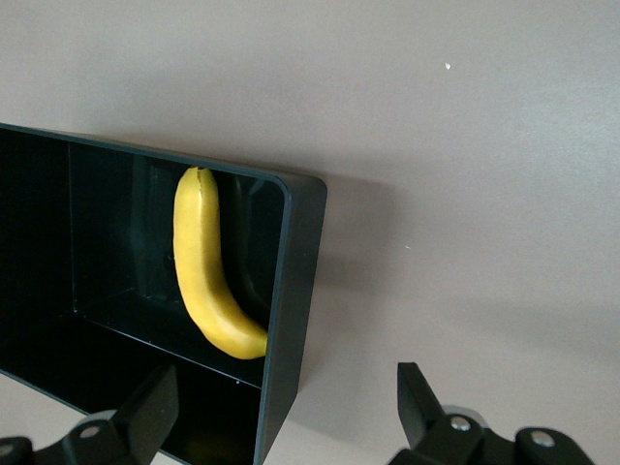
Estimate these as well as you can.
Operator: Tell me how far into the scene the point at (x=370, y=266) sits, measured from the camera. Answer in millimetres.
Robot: Roughly 316 millimetres.
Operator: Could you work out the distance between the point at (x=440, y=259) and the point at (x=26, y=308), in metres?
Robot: Roughly 0.42 metres.
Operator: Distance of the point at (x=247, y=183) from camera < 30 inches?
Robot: Yes.
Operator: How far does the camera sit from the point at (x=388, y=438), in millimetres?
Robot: Roughly 343 millimetres.
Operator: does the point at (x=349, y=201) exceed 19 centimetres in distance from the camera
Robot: Yes.
